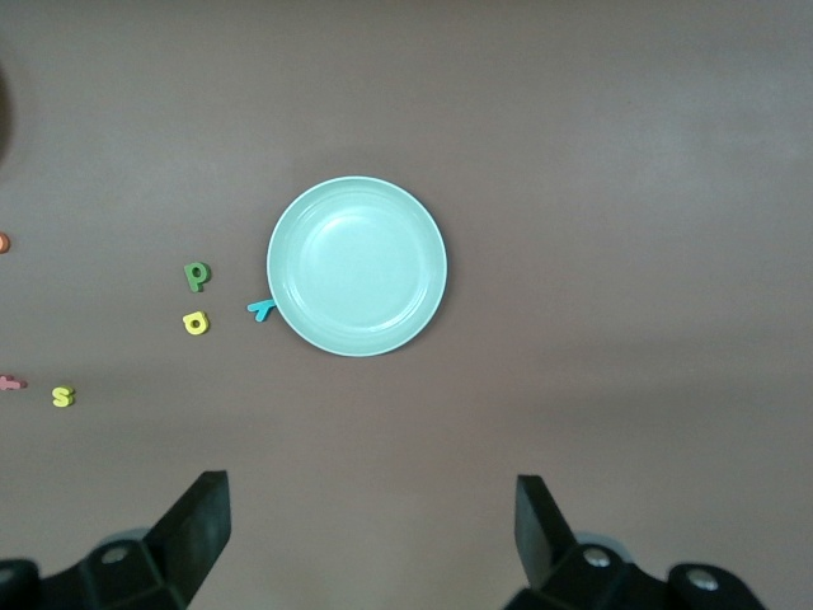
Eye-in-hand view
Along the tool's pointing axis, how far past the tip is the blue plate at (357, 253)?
40.6 cm
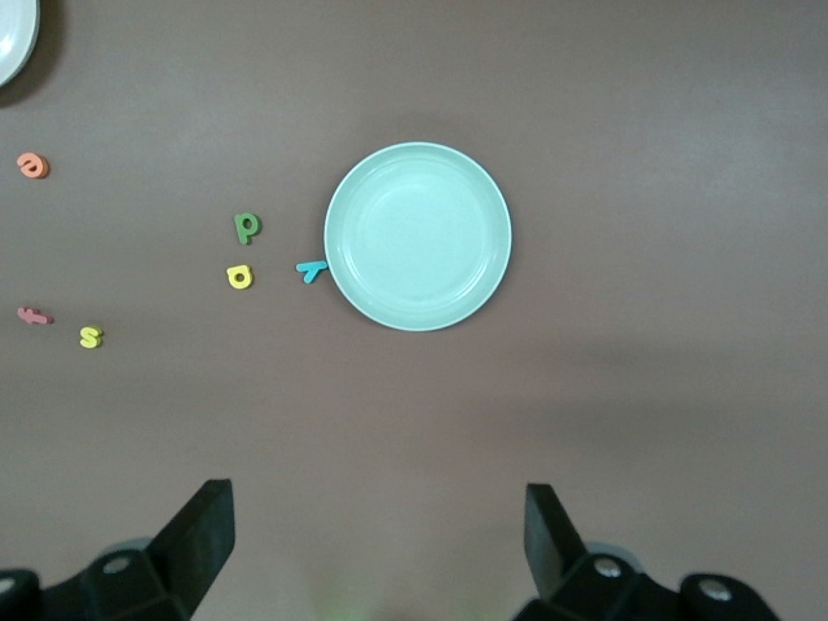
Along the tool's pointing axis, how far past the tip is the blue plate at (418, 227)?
39.8 cm
